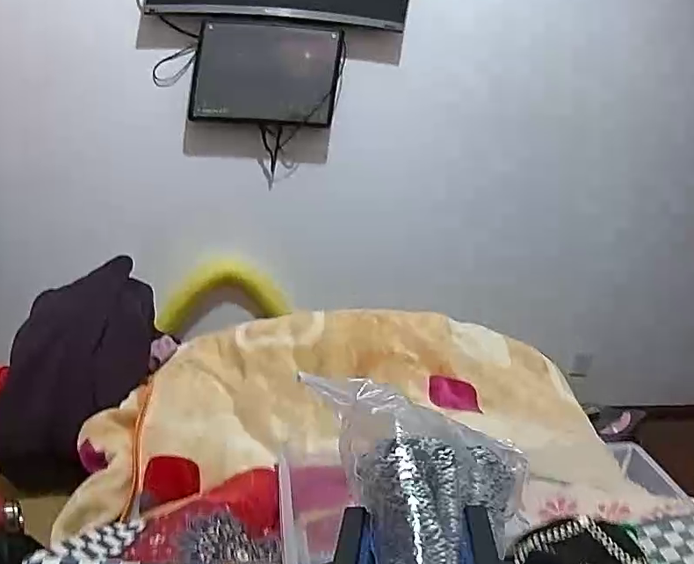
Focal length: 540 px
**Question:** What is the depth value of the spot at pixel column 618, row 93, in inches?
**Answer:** 64.8in.

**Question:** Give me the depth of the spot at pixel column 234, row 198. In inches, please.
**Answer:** 61.0in.

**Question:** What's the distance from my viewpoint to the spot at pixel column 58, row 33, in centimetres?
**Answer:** 132.4cm.

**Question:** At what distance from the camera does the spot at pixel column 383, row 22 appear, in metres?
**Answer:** 1.423m.

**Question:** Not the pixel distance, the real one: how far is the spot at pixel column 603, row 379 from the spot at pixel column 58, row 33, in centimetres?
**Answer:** 228.0cm.

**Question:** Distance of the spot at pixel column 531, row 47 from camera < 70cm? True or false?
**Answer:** False.

